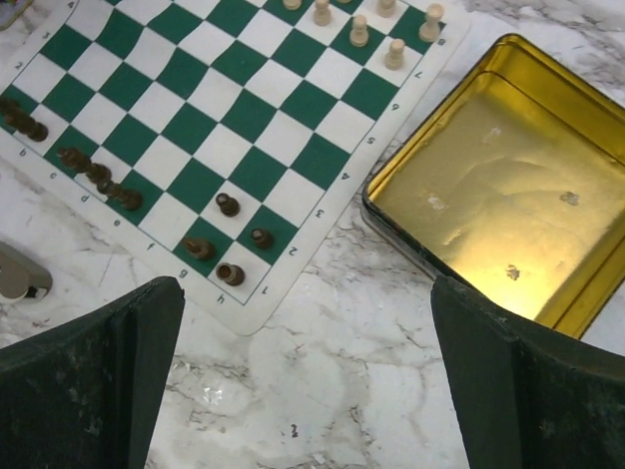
With respect to the fingers, the dark pawn at (225, 200) is located on the left.
The board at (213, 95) is positioned to the gripper's left.
To center on the gold square tin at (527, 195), the arm must translate right.
Projected onto the approach axis, the distance from the fingertips to the board comes to 251mm.
